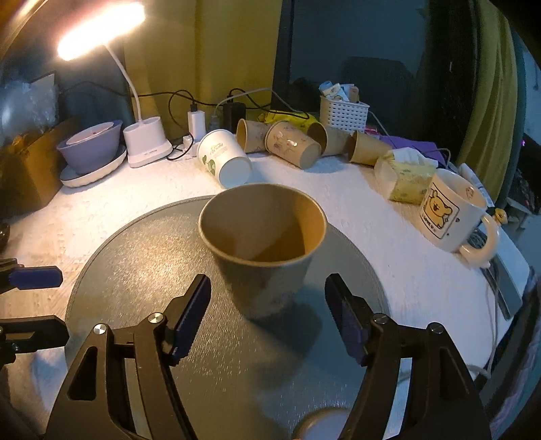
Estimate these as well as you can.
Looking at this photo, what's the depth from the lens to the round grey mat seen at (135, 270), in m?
0.173 m from the camera.

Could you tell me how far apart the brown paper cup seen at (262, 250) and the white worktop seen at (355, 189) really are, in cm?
About 21.8 cm apart.

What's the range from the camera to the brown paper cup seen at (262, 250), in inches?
Depth: 6.5 in.

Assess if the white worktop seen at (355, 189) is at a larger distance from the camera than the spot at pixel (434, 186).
yes

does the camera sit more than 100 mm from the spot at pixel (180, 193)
yes

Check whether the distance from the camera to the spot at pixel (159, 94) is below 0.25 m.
no

